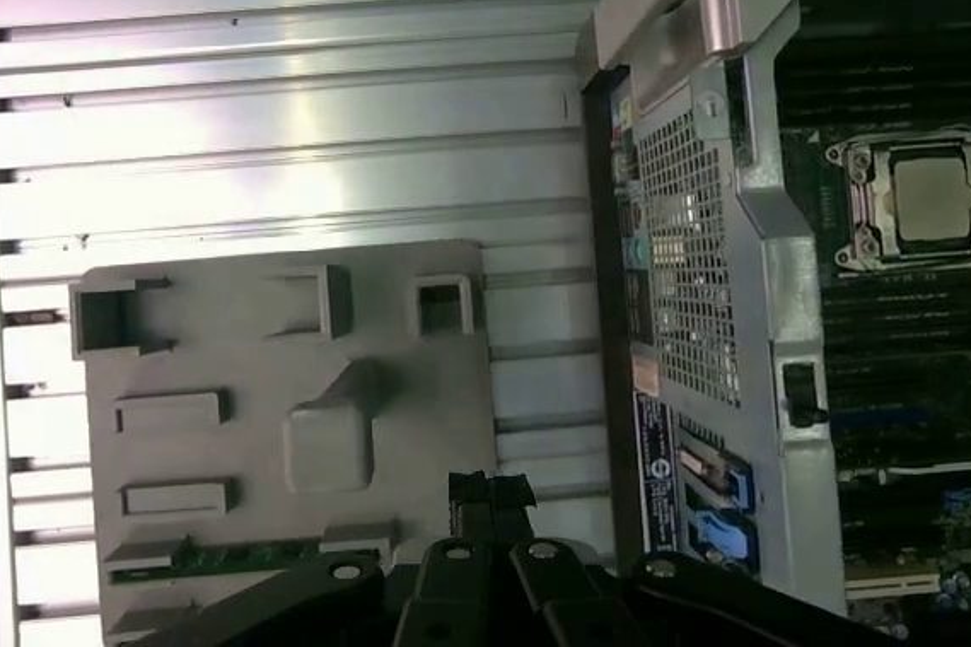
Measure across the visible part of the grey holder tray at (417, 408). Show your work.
Physical span ≈ 21.6 cm
Edge pixels: (91, 458), (492, 409)
Apparent span = √((492 - 91)² + (458 - 409)²) = 404 px
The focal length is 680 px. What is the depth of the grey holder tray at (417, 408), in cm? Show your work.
Depth = focal length · physical span / apparent span = 680 · 21.6 / 404 = 36.4 cm
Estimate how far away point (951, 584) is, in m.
0.351
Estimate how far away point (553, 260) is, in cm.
37.5
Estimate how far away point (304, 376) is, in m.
0.362
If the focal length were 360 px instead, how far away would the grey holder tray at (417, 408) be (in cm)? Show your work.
Depth = focal length · physical span / apparent span = 360 · 21.6 / 404 = 19.2 cm
